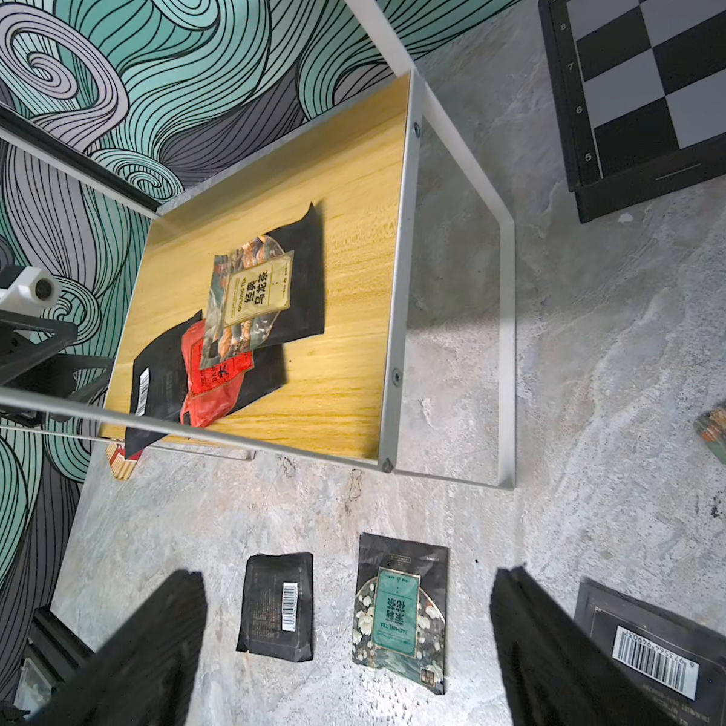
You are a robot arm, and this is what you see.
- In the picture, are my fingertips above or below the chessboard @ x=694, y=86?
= below
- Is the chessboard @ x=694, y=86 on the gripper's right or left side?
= right
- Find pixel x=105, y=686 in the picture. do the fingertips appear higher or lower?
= higher
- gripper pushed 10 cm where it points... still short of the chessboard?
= yes
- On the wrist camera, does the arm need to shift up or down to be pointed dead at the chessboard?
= up
